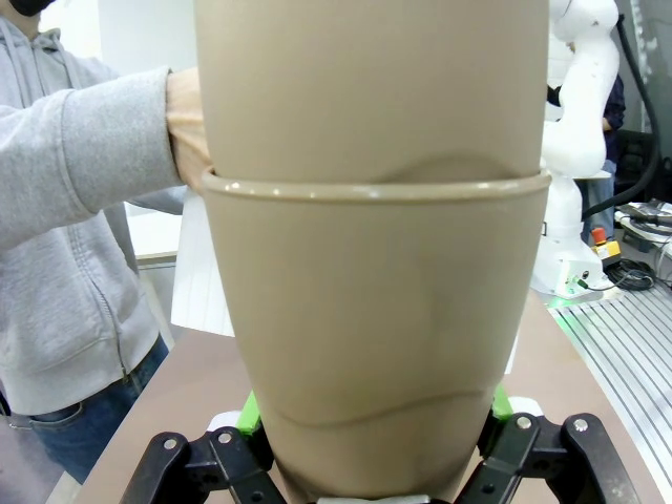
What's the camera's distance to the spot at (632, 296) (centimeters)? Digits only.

75

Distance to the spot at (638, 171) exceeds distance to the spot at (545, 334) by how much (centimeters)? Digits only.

166

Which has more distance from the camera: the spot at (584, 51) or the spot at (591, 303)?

spot at (591, 303)

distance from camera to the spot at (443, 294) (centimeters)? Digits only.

6

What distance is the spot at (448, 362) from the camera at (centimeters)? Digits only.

7

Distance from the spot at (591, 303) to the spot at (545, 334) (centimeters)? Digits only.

41

